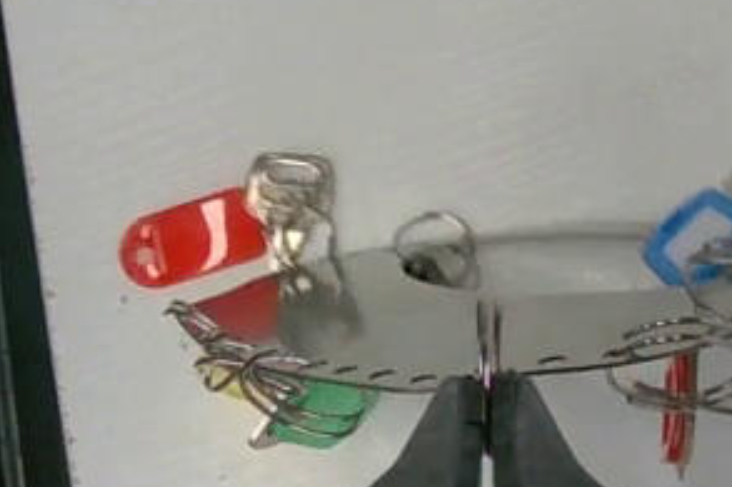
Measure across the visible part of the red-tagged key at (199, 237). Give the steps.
Physical span ~ 4.4 cm
Endpoints: (121, 263), (256, 219)
Apparent span = sqrt((256 - 121)**2 + (263 - 219)**2) = 142 px
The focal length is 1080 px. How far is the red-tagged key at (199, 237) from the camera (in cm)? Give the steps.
Depth = focal length * physical span / apparent span = 1080 * 4.4 / 142 = 33.5 cm
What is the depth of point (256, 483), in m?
0.304
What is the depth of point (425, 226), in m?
0.309
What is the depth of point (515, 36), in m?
0.316
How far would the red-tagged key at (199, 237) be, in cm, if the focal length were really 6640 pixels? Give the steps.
Depth = focal length * physical span / apparent span = 6640 * 4.4 / 142 = 205.7 cm
